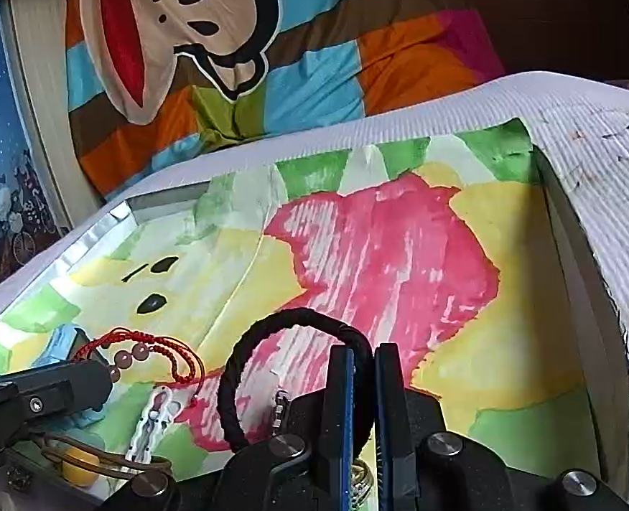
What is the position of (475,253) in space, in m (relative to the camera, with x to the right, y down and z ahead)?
(0.082, -0.001, 0.217)

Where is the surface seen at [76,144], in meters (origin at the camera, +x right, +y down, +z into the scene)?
(-0.776, -0.349, 1.249)

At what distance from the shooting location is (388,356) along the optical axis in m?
0.11

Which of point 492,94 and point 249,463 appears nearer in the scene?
point 249,463

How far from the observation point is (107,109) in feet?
3.94

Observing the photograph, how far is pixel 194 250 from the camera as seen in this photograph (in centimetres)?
31.5

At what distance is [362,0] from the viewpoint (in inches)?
44.33

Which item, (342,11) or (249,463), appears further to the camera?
(342,11)

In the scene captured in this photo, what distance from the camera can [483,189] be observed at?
0.794 ft

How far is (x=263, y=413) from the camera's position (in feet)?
0.56

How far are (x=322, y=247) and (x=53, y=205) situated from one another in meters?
1.23

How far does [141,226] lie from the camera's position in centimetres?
36.9

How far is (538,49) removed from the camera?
1.20m

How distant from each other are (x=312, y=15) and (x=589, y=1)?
0.94 meters

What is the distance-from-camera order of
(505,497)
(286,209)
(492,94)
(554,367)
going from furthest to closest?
(492,94) → (286,209) → (554,367) → (505,497)

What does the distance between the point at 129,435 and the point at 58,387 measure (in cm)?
5.0

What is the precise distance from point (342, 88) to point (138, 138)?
23.68 inches

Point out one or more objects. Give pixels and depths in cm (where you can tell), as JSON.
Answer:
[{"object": "black braided bracelet", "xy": [263, 331]}, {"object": "white clip", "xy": [154, 421], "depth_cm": 17.8}]
